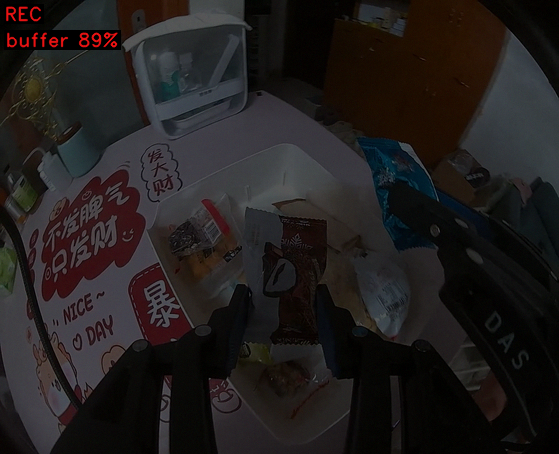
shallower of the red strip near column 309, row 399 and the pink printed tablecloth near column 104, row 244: the red strip
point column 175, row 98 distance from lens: 35.0 cm
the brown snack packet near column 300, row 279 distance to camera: 11.1 cm
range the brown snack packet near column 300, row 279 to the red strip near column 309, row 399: 16.1 cm
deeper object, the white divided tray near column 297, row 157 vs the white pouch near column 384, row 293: the white divided tray
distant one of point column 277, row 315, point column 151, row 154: point column 151, row 154
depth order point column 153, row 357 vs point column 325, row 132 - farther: point column 325, row 132
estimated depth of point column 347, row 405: 15.0 cm
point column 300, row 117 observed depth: 51.1 cm
